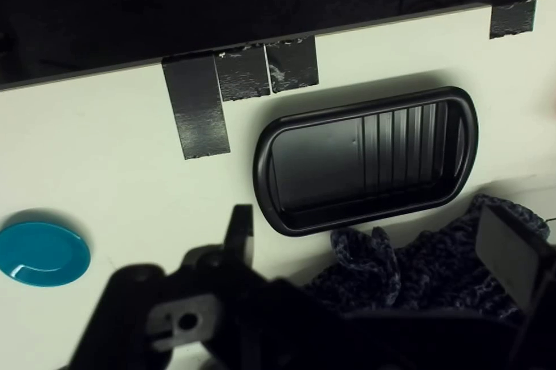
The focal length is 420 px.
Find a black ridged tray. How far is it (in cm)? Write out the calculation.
Location: (315, 159)
Edge pixels: (254, 184), (477, 138)
Size in the image = √((477 - 254)² + (184 - 138)²) = 228 px
Actual size ≈ 25.9 cm
Distance = focal length × actual size / size in the image = 420 × 25.9 / 228 = 47.7 cm
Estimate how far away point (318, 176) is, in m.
0.488
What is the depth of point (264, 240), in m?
0.525
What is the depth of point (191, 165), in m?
0.458
